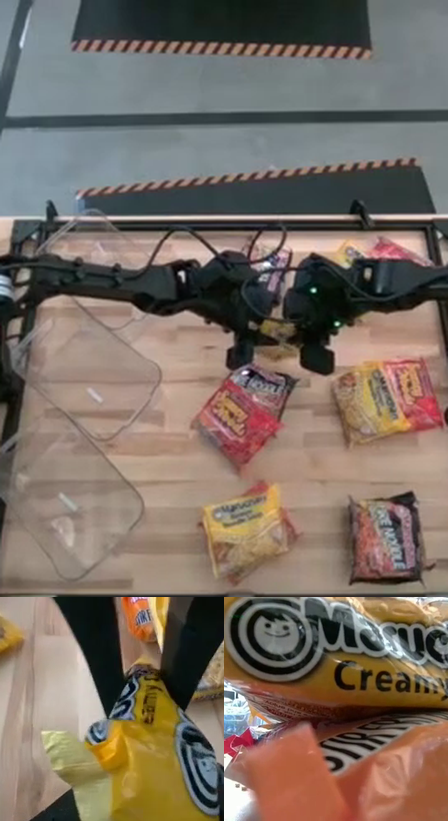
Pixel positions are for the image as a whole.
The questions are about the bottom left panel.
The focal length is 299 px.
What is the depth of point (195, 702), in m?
0.27
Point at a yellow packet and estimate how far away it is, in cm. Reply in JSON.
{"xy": [140, 799], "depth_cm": 7.1}
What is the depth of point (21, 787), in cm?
20.7
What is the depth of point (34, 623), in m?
0.29
